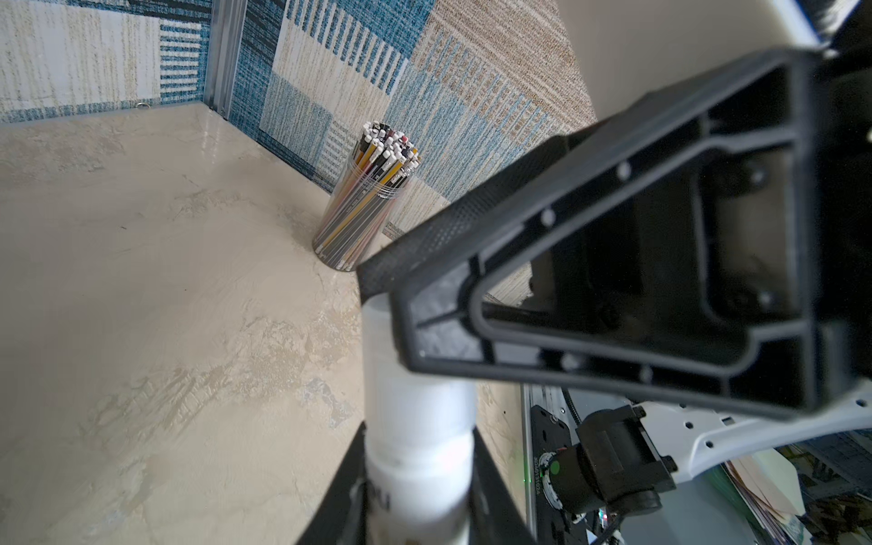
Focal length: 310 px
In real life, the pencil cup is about 20.0cm long.
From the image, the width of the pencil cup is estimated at 7.7cm.
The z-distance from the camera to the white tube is 6.1cm.
